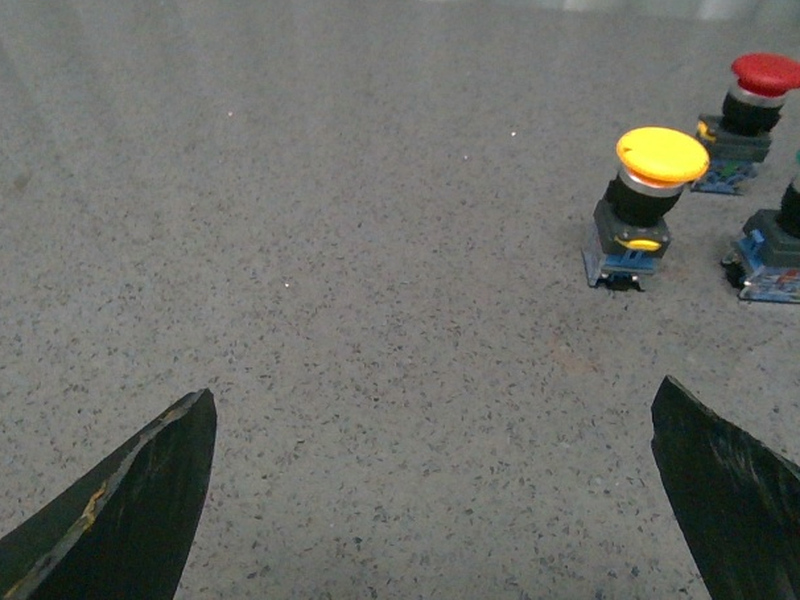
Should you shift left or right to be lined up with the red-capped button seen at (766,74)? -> Right, no doubt.
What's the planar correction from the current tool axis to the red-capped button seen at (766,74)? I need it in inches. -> The alignment correction needed for the red-capped button seen at (766,74) in gripper coordinates is 8.0 inches to the right and 1.1 inches up.
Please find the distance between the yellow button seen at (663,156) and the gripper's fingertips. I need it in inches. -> The fingertips are 7.4 inches from the yellow button seen at (663,156).
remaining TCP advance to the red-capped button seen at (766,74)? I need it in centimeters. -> The red-capped button seen at (766,74) is 22.7 centimeters ahead.
